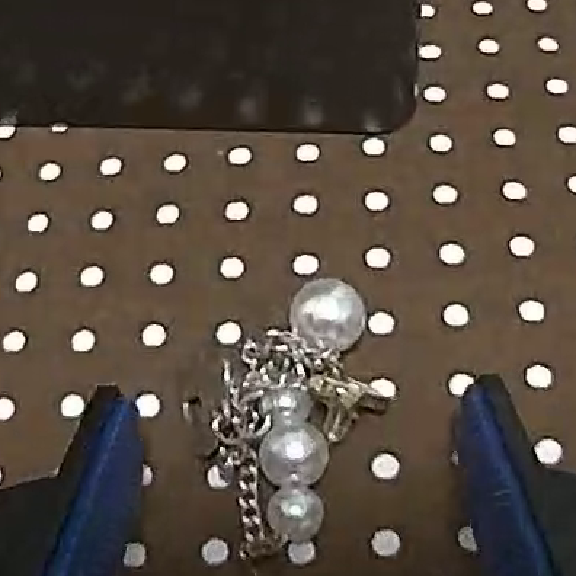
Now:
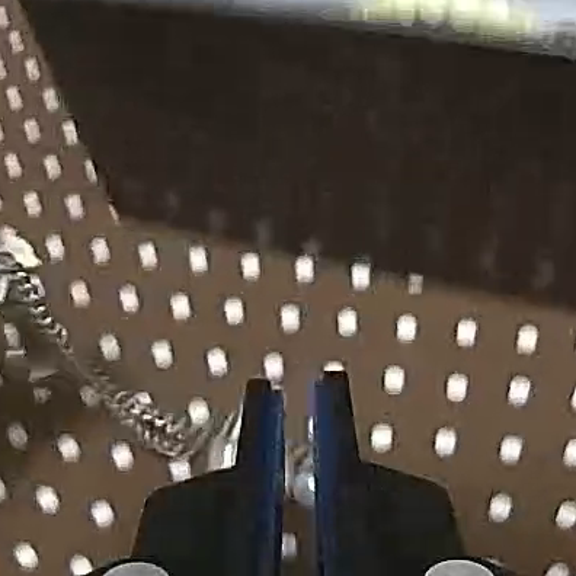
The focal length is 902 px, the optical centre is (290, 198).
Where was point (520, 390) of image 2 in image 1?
[169, 215]
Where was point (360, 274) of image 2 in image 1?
[4, 131]
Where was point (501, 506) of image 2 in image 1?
[154, 334]
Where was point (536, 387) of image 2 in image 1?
[186, 210]
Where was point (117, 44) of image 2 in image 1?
out of view
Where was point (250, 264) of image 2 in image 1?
out of view
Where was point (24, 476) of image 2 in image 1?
out of view
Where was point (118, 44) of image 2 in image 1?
out of view
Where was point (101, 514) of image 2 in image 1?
out of view
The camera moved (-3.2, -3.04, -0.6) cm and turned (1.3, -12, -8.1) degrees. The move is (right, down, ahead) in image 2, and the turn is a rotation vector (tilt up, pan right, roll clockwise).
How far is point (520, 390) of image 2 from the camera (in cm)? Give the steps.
Same point in image 1: (169, 215)
Lens distortion: too large to triangulate
Depth by eye ≈ 16.3 cm
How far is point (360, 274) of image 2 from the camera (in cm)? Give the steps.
Same point in image 1: (4, 131)
Lens distortion: too large to triangulate
Depth by eye ≈ 18.6 cm
